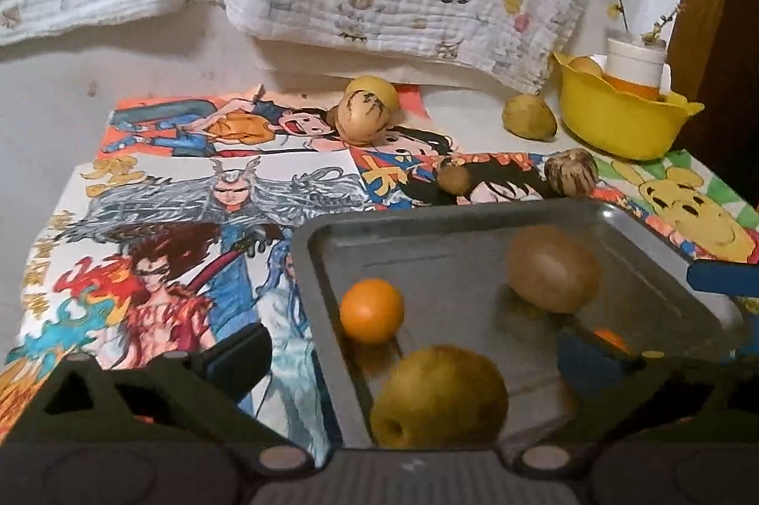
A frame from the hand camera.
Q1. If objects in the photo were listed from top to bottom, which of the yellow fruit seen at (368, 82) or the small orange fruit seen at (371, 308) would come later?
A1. the small orange fruit

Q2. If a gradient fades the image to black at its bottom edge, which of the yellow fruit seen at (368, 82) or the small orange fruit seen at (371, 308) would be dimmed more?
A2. the small orange fruit

